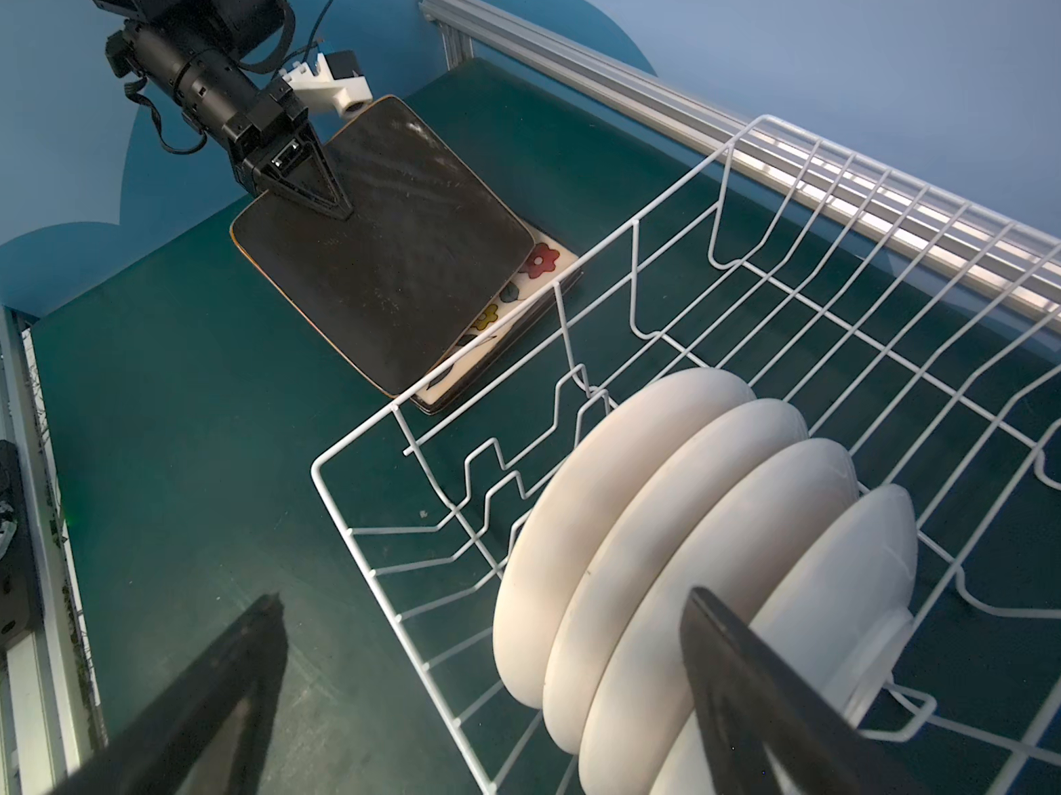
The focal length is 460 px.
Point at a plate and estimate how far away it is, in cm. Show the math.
Location: (620, 454)
Endpoints: (497, 664), (701, 368)
Span in the image = sqrt((701 - 497)^2 + (664 - 368)^2) = 359 px
Physical span: about 15.6 cm
Distance = focal length * physical span / span in the image = 460 * 15.6 / 359 = 20.0 cm
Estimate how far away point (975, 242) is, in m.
0.321
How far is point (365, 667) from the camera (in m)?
0.327
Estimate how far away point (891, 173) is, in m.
0.340
